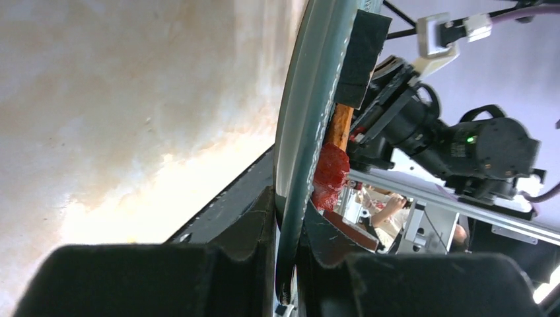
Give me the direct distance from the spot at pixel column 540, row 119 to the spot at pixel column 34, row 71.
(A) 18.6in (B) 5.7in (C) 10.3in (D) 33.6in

(D)

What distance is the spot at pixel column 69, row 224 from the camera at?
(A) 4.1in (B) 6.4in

(B)

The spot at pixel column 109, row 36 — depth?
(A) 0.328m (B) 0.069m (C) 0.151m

(C)

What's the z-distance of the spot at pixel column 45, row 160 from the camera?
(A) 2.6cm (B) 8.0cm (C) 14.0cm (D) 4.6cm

(C)

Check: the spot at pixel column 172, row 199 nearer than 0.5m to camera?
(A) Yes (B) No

(A)

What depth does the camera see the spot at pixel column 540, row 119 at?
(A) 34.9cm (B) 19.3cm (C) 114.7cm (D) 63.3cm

(D)

